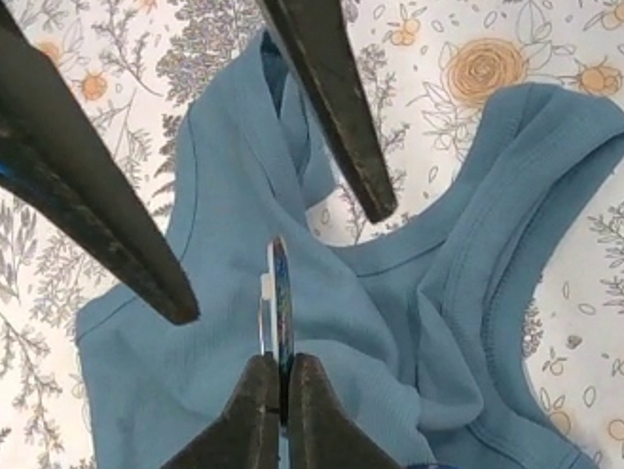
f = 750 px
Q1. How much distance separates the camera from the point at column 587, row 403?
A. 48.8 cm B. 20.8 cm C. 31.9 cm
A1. C

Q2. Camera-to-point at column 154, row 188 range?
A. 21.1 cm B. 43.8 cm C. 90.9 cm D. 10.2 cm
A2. B

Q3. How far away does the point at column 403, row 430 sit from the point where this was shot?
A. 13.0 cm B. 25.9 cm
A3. B

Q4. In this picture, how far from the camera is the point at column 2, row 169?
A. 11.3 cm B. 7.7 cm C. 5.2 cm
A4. A

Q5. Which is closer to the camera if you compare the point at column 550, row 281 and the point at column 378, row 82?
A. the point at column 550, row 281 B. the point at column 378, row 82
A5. A

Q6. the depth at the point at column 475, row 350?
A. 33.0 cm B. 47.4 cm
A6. A

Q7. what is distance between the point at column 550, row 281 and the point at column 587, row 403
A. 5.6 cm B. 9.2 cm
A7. A

